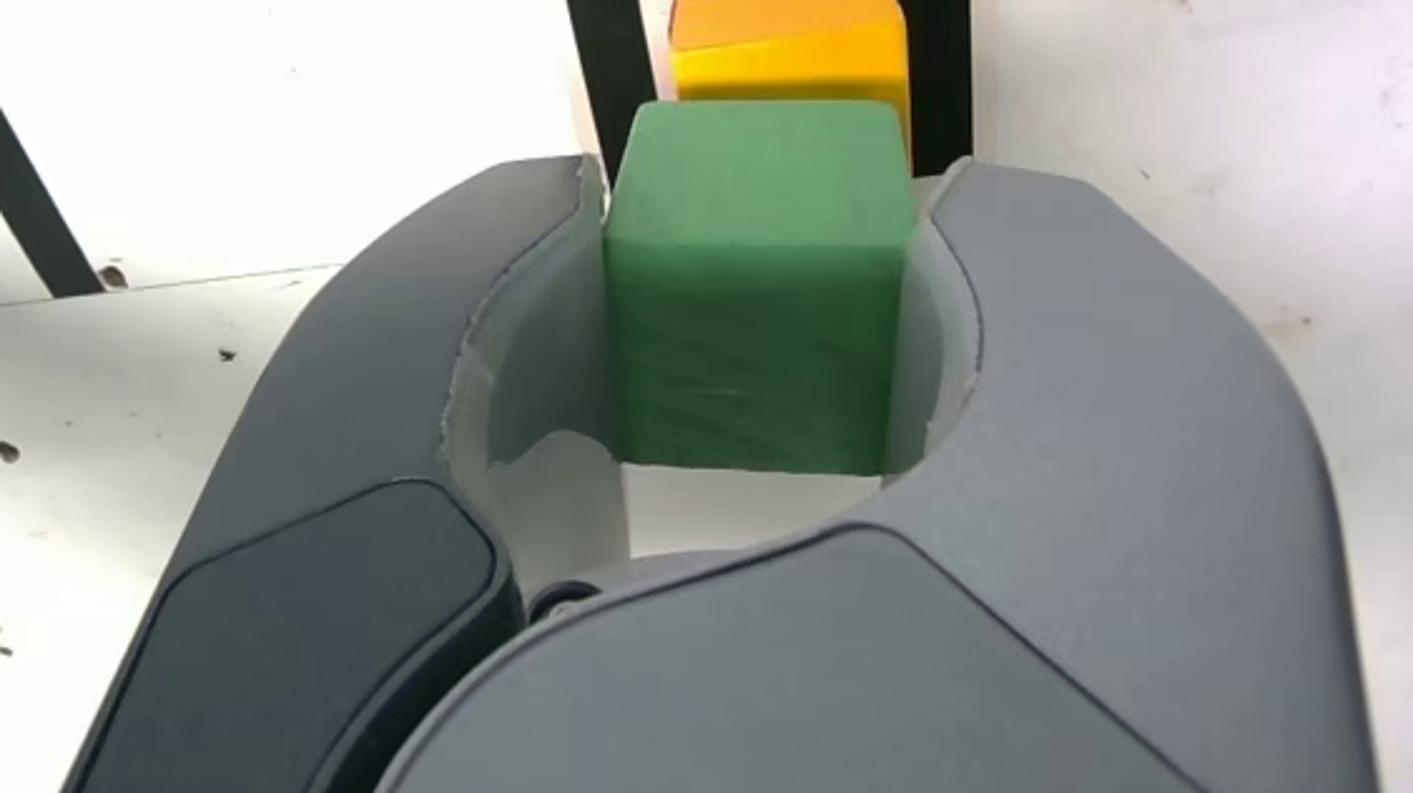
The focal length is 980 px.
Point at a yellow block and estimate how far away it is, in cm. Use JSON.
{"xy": [806, 31], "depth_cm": 16.8}
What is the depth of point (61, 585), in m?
0.399
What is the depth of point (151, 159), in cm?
28.5
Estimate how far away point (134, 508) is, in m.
0.368
